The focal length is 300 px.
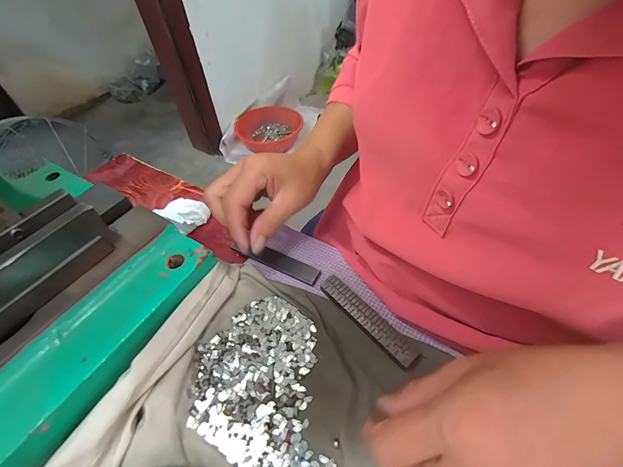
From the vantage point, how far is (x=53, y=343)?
20.5 centimetres

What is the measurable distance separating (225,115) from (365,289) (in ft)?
5.243

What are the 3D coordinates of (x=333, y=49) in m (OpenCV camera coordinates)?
(0.162, -1.358, 2.200)

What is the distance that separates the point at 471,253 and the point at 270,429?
0.181m

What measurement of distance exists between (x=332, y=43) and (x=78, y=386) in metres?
2.537

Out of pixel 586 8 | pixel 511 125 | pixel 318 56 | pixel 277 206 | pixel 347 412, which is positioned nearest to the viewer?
pixel 586 8

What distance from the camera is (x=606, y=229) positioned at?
12.0 cm

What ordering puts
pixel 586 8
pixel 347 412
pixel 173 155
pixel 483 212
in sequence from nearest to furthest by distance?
pixel 586 8
pixel 483 212
pixel 347 412
pixel 173 155

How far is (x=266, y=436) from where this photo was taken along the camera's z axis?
0.206m

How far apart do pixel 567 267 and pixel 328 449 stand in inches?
7.09

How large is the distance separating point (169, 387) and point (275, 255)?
138 millimetres

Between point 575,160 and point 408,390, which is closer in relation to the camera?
point 575,160

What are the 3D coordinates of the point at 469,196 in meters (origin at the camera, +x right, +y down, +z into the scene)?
(0.088, -0.021, 0.167)

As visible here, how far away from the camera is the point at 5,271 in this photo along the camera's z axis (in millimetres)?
188

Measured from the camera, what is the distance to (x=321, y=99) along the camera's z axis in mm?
2280

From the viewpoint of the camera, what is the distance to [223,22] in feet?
4.757

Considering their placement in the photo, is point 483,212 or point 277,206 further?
point 277,206

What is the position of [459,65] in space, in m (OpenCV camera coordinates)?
(0.077, -0.087, 0.155)

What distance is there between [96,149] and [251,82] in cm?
95.1

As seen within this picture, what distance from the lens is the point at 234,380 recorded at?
22.9 centimetres

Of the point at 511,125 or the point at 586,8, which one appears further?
the point at 511,125

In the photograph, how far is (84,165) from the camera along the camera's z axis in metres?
1.063

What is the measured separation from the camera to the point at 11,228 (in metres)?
0.205
